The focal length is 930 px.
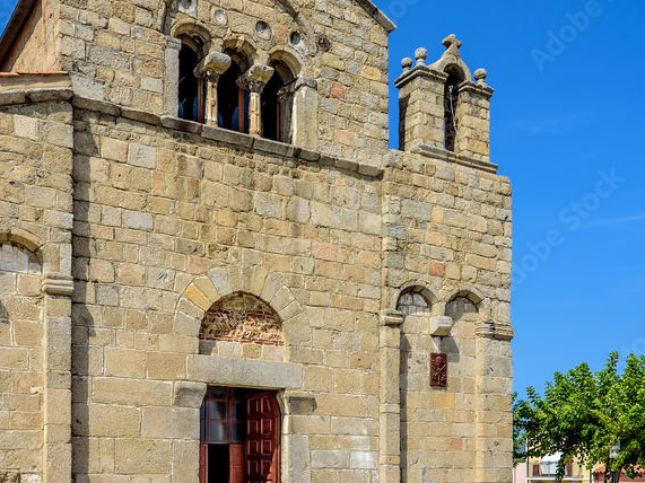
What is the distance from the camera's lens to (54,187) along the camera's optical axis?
11.8m

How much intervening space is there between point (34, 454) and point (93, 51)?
535 centimetres

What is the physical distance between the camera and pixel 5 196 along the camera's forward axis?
449 inches

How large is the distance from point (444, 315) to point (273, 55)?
5.18m

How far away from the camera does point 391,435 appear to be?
47.8ft

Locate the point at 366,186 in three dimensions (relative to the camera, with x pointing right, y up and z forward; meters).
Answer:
(0.72, 0.90, 15.11)

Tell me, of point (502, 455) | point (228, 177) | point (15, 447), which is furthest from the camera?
point (502, 455)

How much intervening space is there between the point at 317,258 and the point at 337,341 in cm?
131

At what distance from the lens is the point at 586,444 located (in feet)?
76.9

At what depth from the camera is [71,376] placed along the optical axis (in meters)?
11.6

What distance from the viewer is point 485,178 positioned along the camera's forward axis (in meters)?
16.6

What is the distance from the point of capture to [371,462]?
14.4 meters

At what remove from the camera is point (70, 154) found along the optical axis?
11.9 m

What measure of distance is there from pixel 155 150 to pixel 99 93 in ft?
3.60

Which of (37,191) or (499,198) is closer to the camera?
(37,191)

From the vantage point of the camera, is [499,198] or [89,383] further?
[499,198]

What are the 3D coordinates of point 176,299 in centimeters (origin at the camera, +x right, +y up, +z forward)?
(-202, -81, 1277)

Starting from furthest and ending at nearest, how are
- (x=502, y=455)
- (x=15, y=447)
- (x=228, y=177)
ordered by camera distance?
(x=502, y=455), (x=228, y=177), (x=15, y=447)

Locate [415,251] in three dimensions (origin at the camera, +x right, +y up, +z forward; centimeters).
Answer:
(153, -16, 1543)

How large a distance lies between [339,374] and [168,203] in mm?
3795

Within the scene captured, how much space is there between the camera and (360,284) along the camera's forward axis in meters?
14.8

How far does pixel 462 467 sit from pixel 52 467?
7201mm

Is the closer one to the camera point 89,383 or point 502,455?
point 89,383
